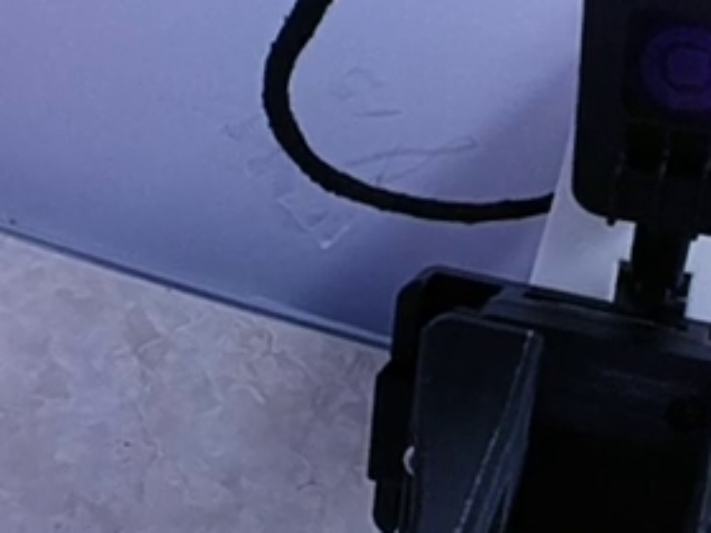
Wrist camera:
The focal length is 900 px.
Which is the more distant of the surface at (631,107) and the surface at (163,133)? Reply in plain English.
The surface at (163,133) lies farther out.
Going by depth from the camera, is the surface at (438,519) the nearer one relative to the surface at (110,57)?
yes
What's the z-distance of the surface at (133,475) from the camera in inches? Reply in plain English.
Around 20.4 inches.
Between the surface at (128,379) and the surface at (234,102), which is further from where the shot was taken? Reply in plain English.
The surface at (234,102).
